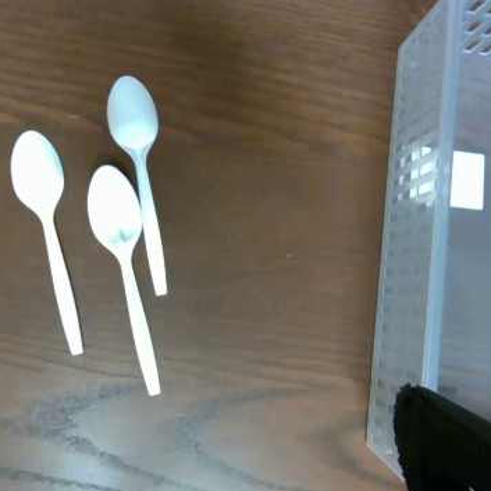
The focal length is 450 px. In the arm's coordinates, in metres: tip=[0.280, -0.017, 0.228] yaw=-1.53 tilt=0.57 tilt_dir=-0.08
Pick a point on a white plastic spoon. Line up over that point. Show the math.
White plastic spoon: pixel (134, 124)
Going straight down, the gripper lands at: (150, 331)
Offset right in the picture: about -0.016 m
Offset up in the picture: about 0.152 m
Picture right, in the arm's axes = (cos(yaw), sin(yaw)) = (cos(-1.53), sin(-1.53)) = (0.041, -0.999)
Picture up, in the arm's axes = (-sin(yaw), cos(yaw)) = (0.999, 0.041)
Move = offset right * picture right + offset up * picture up = -0.016 * (0.041, -0.999) + 0.152 * (0.999, 0.041) = (0.151, 0.022) m
Target = tip + move = (0.280, -0.017) + (0.151, 0.022) = (0.431, 0.005) m
Length of the move = sqrt(0.151^2 + 0.022^2) = 0.153 m
Lined up to begin with (within 0.02 m)? 0.153 >= 0.02, so no
